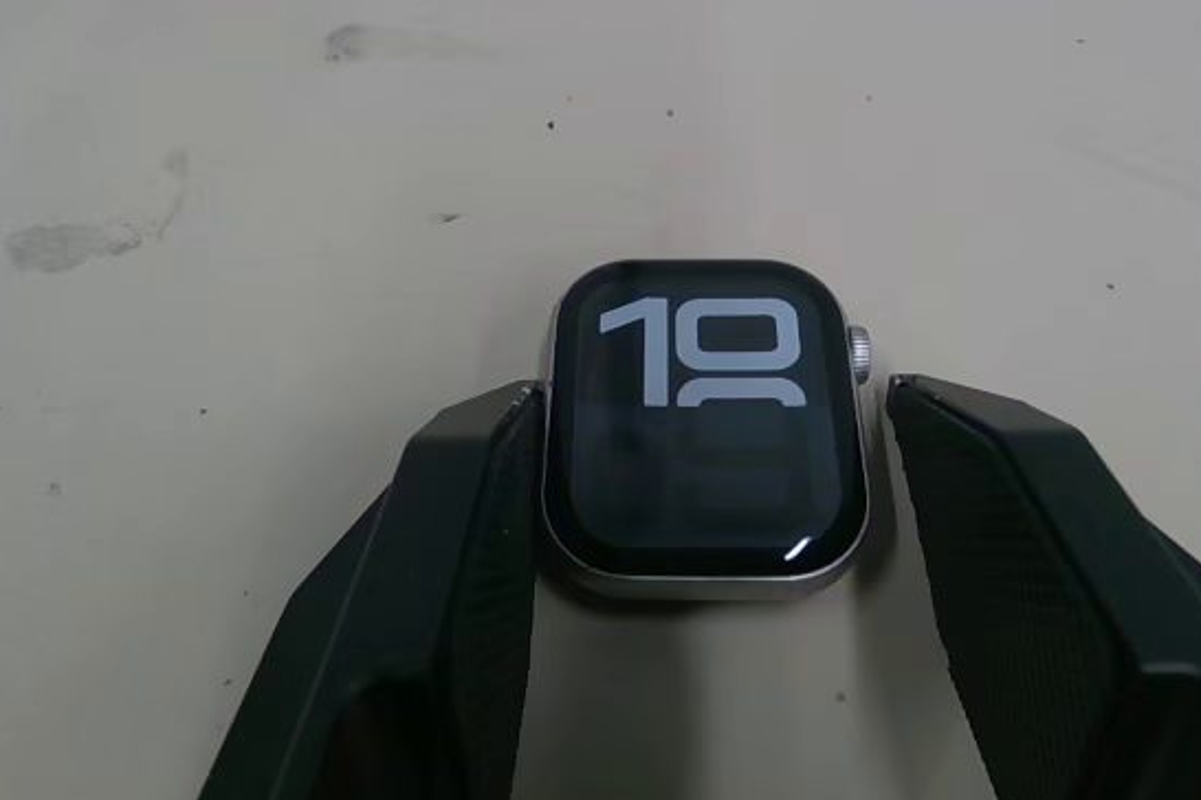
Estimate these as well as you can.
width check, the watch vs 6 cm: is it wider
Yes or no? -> No.
